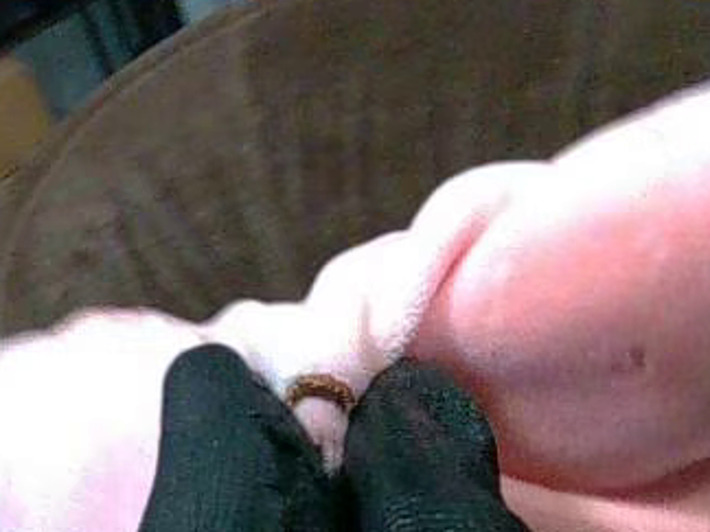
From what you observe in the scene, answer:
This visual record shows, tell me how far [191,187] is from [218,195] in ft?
0.079

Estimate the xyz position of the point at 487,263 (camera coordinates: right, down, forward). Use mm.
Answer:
(14, 0, 95)

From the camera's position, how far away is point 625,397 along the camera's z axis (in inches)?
3.90

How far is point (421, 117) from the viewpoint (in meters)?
0.676

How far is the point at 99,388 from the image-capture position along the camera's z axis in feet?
0.367

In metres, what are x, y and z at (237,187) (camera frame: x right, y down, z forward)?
(-0.100, -0.067, 0.753)

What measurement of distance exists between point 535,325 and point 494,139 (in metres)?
0.563

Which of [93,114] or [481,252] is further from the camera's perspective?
[93,114]

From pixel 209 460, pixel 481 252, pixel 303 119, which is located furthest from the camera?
pixel 303 119

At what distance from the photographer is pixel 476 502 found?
0.069m

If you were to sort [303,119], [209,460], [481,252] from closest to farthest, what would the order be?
[209,460]
[481,252]
[303,119]

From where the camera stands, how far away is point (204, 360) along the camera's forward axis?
0.086 meters

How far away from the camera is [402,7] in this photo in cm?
68.9

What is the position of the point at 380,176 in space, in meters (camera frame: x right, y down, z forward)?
(0.018, -0.069, 0.701)

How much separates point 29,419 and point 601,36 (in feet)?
1.792

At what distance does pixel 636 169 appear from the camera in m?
0.090

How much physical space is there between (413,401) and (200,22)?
0.769m

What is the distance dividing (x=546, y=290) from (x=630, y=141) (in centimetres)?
1.8

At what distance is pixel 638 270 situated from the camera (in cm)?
8.9

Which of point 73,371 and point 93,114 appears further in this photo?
point 93,114

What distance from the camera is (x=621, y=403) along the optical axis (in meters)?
0.099
